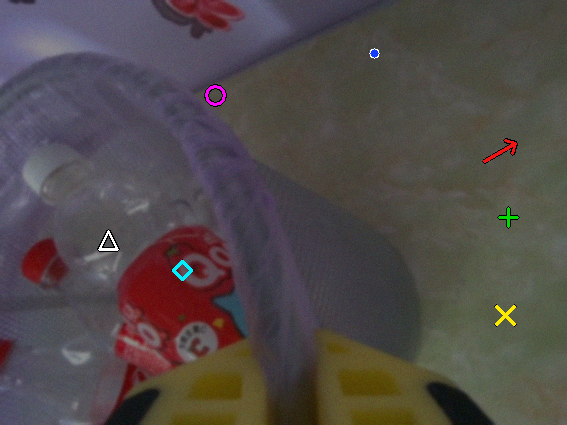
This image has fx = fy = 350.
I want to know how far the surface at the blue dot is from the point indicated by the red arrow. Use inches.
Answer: 6.6
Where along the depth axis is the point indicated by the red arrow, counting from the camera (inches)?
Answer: 11.5
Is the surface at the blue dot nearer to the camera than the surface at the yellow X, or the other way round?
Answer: surface at the yellow X
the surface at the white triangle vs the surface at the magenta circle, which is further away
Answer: surface at the magenta circle
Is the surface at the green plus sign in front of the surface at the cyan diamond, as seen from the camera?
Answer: No.
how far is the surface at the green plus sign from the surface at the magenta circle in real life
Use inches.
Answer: 15.0
